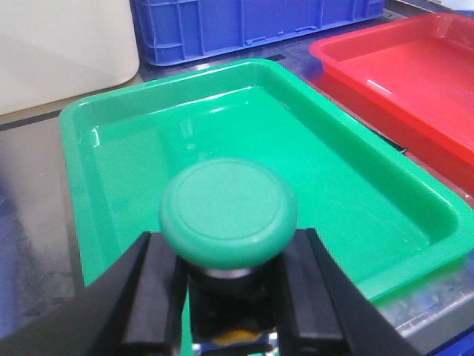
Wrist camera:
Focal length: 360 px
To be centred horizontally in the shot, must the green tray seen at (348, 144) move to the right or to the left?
Left
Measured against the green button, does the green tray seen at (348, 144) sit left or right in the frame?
Right
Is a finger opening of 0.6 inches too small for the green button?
Yes
